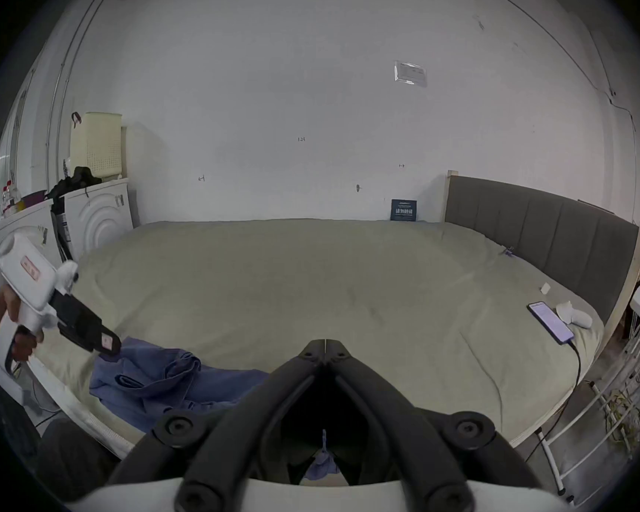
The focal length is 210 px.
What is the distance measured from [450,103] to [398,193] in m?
0.770

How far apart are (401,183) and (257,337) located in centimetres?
119.9

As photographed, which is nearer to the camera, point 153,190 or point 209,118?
point 209,118

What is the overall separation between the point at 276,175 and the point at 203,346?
105.5 cm

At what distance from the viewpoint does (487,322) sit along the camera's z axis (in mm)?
354

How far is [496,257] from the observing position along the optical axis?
1.987 ft

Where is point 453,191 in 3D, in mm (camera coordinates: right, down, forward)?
(810, -389, 1074)

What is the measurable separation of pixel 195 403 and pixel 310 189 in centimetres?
116.3

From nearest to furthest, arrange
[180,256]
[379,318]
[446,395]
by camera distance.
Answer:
[446,395] → [379,318] → [180,256]

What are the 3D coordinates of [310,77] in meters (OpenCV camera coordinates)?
(-0.064, -1.029, 0.934)

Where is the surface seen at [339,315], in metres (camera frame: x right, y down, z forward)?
(0.040, 0.120, 0.417)

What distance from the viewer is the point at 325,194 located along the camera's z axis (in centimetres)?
121.5

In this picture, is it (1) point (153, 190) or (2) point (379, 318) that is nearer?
(2) point (379, 318)

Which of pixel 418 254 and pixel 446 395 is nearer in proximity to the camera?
pixel 446 395

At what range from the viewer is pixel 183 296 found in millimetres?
443

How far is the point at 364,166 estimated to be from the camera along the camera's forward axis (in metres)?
1.154

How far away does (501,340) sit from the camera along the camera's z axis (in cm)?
30.0

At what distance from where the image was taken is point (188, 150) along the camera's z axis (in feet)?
3.505

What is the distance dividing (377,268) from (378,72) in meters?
1.195

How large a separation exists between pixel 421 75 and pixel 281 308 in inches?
60.15

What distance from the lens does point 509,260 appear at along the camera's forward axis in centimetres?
57.2

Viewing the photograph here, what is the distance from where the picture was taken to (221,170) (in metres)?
1.134

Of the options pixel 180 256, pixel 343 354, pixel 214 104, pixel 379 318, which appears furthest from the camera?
pixel 214 104
